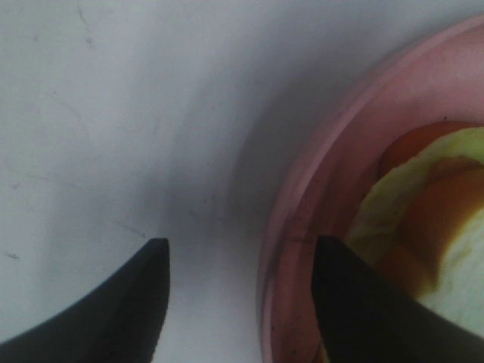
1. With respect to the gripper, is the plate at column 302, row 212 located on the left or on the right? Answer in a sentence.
To grasp the plate at column 302, row 212, the jaws have to slide right.
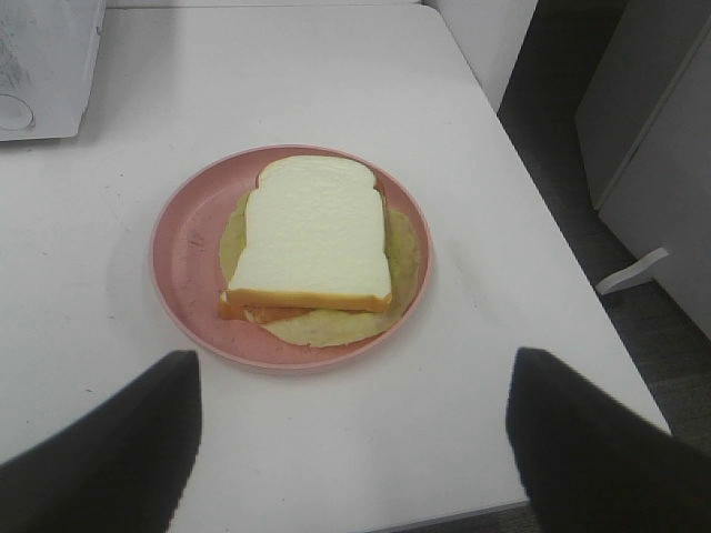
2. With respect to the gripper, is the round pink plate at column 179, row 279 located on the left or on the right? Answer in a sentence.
To grasp the round pink plate at column 179, row 279, the jaws have to slide left.
